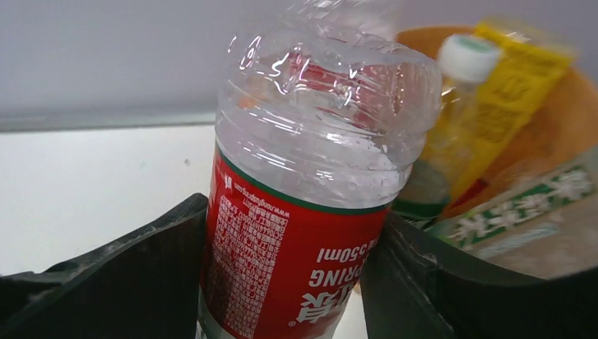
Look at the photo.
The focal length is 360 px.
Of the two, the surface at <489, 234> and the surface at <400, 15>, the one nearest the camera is the surface at <489, 234>.
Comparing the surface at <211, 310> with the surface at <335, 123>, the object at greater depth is the surface at <211, 310>.
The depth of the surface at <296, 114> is 8.9 centimetres.
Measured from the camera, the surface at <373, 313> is 11.2 centimetres away.
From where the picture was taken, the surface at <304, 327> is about 10.6 centimetres away.
